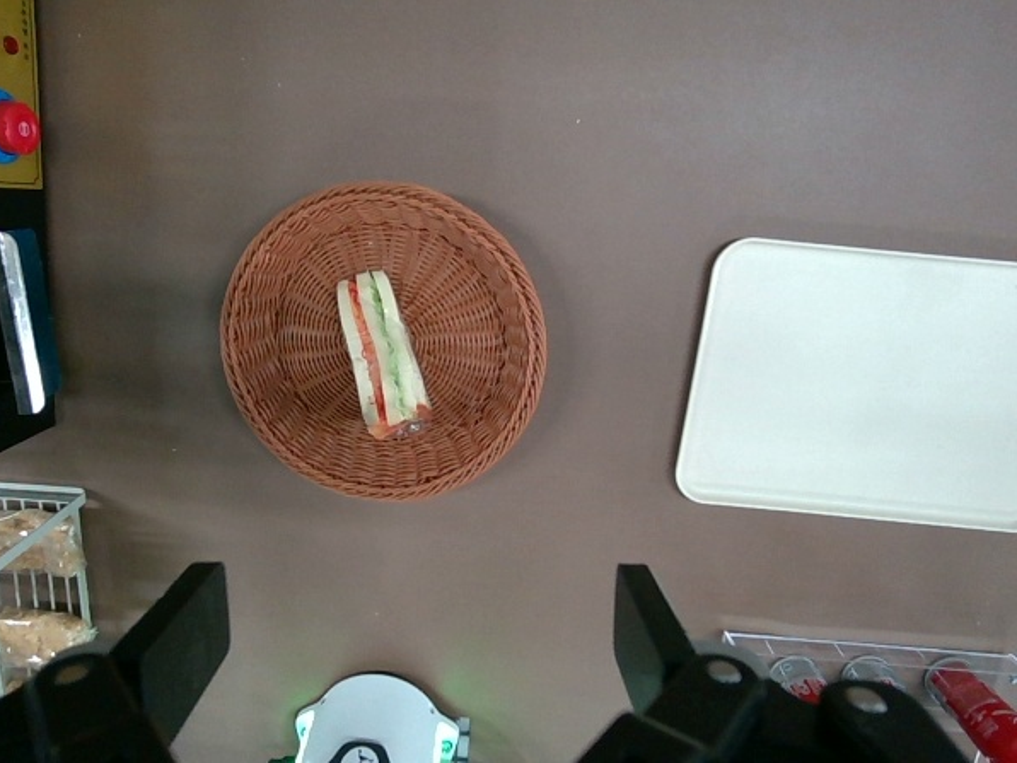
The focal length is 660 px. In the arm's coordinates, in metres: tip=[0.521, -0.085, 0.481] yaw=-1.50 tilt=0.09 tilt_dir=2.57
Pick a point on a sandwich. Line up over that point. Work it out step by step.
Sandwich: at (393, 396)
Going straight down, the gripper lands at: (487, 298)
Error right in the image ≈ -0.073 m
Error up in the image ≈ -0.065 m
Image right, in the arm's axes = (cos(yaw), sin(yaw)) = (cos(-1.50), sin(-1.50)) = (0.071, -0.997)
Image up, in the arm's axes = (-sin(yaw), cos(yaw)) = (0.997, 0.071)
Move = error right · image right + error up · image up = -0.073 · (0.071, -0.997) + (-0.065) · (0.997, 0.071) = (-0.070, 0.068) m
Target = tip + move = (0.521, -0.085) + (-0.070, 0.068) = (0.451, -0.017) m
Distance to move = √((-0.070)² + 0.068²) = 0.098 m
Lined up before the move (within 0.02 m)? 0.098 ≥ 0.02, so no
